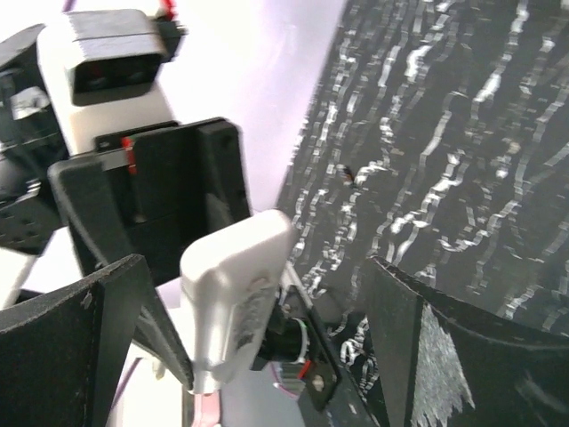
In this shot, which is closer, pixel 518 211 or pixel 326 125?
pixel 518 211

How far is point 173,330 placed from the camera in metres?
0.185

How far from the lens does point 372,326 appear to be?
134mm

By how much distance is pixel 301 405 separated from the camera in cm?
55.8

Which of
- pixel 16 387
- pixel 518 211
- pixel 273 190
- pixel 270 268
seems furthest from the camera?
pixel 273 190

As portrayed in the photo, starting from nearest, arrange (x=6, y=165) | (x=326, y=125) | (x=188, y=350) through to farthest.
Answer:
(x=188, y=350) → (x=6, y=165) → (x=326, y=125)

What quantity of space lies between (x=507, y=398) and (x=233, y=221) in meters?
0.173

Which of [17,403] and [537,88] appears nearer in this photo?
[17,403]

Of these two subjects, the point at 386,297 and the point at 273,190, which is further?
the point at 273,190

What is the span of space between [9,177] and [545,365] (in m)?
0.312

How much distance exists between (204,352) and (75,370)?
3.52 inches

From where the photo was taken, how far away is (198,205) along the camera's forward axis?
237mm

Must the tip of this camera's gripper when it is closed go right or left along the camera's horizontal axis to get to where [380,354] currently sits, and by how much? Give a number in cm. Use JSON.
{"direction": "right", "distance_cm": 4.4}

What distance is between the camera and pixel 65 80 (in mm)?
170

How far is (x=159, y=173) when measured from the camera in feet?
0.692

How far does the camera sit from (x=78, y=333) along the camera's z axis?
9.5 centimetres

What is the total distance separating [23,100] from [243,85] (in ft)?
1.647

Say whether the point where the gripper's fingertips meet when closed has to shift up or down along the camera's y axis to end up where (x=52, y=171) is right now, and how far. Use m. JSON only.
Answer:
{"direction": "up", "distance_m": 0.038}

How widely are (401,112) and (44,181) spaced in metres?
0.382

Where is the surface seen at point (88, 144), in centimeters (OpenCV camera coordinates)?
(-10.1, -3.5, 19.4)

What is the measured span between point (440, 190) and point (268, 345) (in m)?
0.297

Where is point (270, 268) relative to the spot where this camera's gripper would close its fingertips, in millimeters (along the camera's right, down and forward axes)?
(7, 3, 7)

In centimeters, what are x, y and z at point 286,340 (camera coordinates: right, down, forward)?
(0.3, 17.7, 53.7)

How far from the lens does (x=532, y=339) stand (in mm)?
66

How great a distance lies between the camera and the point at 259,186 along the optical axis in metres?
0.787

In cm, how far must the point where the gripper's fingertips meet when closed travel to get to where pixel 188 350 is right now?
6.7

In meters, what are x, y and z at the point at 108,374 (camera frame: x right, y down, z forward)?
(-0.053, 0.048, 0.113)
